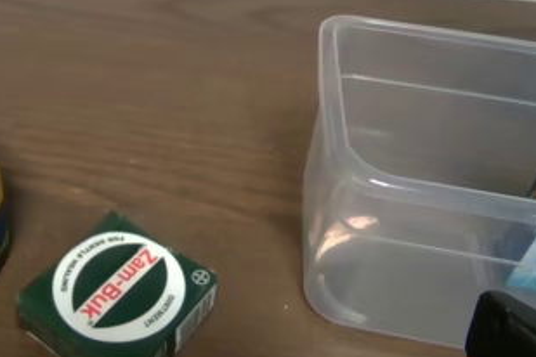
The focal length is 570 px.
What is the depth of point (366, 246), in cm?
21.7
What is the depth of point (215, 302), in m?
0.268
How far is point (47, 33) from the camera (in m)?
0.453
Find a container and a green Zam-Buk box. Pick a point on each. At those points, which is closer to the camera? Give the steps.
Container: pixel (450, 103), depth ≈ 30.6 cm
Green Zam-Buk box: pixel (113, 307), depth ≈ 23.1 cm
Comparison: 23.1 < 30.6
Answer: green Zam-Buk box
